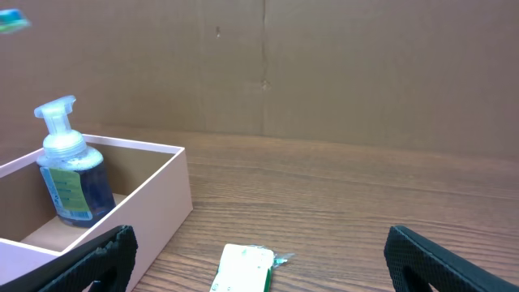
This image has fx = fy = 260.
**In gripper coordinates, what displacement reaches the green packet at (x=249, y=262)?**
left by 0.9 centimetres; down by 15.9 centimetres; forward by 13.1 centimetres

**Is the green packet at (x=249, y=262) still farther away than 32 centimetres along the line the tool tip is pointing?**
no

